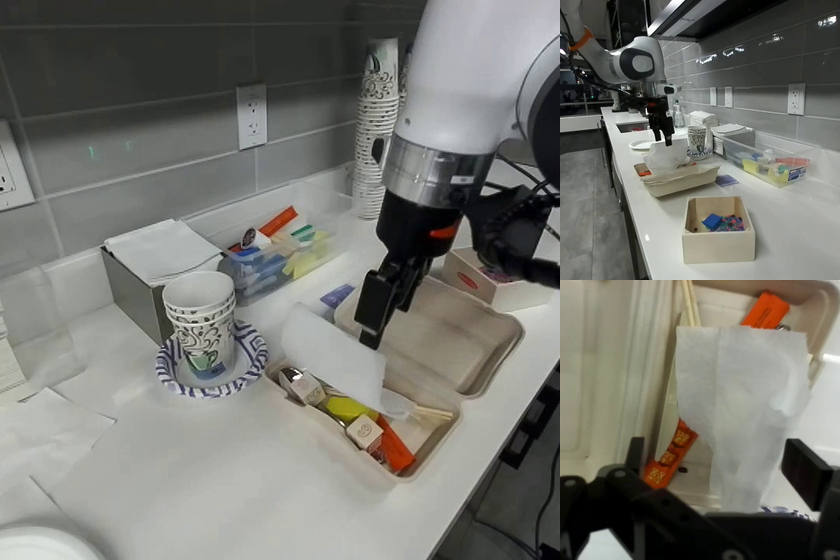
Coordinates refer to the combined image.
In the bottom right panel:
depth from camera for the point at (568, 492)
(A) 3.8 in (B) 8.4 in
A
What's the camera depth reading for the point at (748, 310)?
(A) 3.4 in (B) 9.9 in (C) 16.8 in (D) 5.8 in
B
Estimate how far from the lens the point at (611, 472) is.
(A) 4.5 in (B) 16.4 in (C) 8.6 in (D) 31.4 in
A
